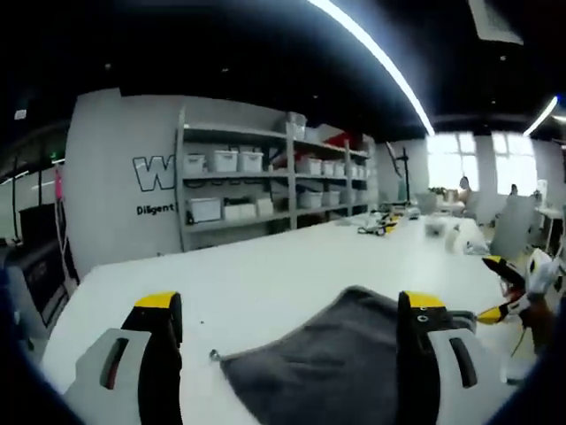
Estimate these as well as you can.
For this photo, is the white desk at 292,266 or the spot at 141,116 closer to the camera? white desk at 292,266
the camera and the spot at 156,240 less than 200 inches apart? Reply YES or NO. YES
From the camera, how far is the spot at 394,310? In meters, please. 0.294
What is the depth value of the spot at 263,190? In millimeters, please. 3087
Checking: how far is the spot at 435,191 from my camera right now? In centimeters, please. 260.6
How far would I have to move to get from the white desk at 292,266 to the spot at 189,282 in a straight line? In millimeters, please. 365
